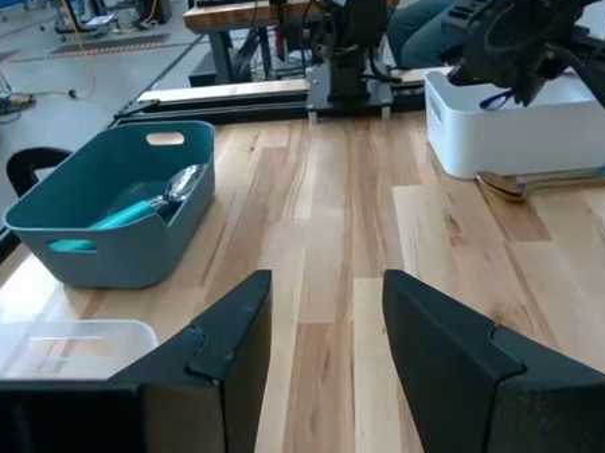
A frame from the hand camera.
Q: Am I right that the teal bin is wider than 90 mm?
A: Yep
Q: Find the distance between the teal bin at x=116, y=172 and the white container at x=561, y=135.
A: Estimated: 490 mm.
Q: Which is further into the scene, the white container at x=561, y=135 or the teal bin?
A: The farther one is the teal bin.
